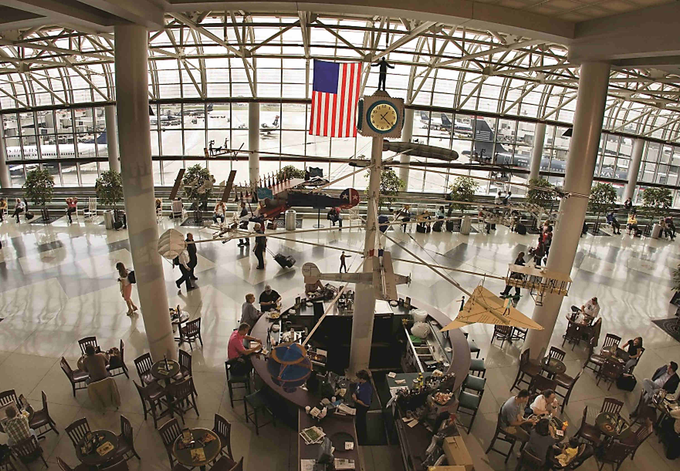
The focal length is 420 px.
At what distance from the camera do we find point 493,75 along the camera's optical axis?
18.4m

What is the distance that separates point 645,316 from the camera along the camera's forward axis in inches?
511

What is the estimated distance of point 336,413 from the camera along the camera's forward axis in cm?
705

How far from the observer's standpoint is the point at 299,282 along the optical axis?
44.9ft

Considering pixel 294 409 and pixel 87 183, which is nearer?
pixel 294 409

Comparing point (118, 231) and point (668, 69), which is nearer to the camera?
point (668, 69)

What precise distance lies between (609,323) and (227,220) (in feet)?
47.6

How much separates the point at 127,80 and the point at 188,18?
22.9 ft

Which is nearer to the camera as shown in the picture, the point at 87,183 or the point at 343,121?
the point at 343,121

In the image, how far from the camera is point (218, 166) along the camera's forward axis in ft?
79.0

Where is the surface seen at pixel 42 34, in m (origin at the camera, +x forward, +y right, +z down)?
(17.69, -12.67, -8.56)

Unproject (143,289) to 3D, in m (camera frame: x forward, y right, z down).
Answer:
(8.45, -3.99, 1.10)

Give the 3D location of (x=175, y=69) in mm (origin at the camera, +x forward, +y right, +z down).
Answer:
(21141, -8372, -8464)

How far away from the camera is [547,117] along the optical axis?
2353 cm

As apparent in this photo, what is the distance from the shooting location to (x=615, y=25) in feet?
24.9

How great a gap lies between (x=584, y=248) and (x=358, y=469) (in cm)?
1719

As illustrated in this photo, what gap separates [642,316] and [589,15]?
9.68m

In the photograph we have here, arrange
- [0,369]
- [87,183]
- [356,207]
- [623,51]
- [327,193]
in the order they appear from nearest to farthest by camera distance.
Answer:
[623,51] < [0,369] < [356,207] < [327,193] < [87,183]

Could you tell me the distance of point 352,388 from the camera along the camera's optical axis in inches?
297

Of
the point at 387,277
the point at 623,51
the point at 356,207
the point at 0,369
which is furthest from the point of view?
the point at 356,207

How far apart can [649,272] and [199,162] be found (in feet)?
73.8

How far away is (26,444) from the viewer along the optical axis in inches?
255

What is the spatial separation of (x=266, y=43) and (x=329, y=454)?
1480cm
